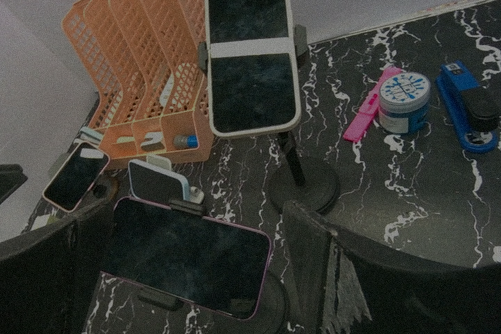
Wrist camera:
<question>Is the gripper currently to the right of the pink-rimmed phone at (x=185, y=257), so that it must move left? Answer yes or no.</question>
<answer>yes</answer>
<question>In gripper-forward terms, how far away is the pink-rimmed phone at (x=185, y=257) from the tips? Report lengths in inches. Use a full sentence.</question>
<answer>The approach depth from the fingertips to the pink-rimmed phone at (x=185, y=257) is about 0.9 inches.</answer>
